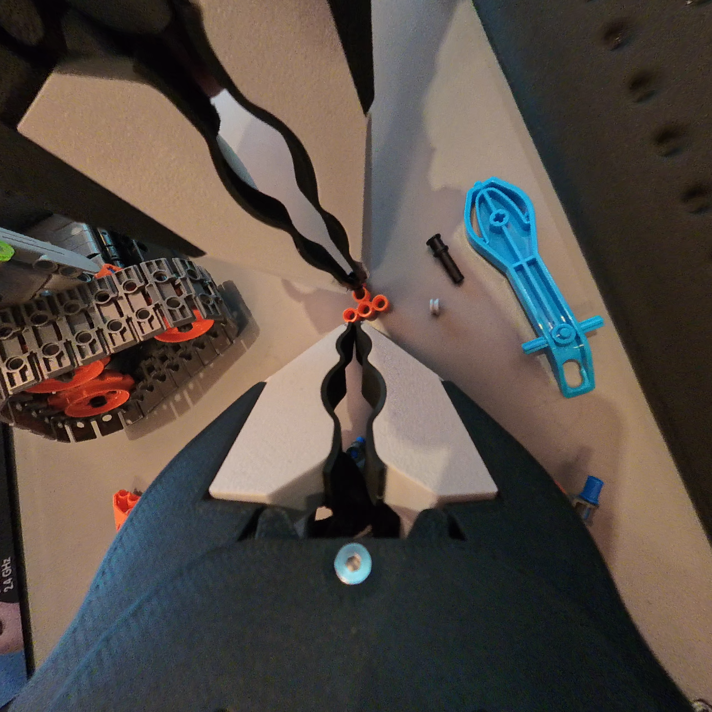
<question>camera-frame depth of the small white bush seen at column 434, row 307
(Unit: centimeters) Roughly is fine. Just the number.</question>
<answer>14</answer>
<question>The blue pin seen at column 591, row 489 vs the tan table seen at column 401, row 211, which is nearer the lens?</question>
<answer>blue pin</answer>
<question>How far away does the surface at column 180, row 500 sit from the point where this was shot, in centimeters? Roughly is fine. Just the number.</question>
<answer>6</answer>
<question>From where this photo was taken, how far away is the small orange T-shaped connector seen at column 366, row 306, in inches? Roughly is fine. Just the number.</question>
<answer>6</answer>
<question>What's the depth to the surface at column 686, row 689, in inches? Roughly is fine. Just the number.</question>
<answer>4</answer>
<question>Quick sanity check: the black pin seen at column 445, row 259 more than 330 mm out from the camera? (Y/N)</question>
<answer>N</answer>
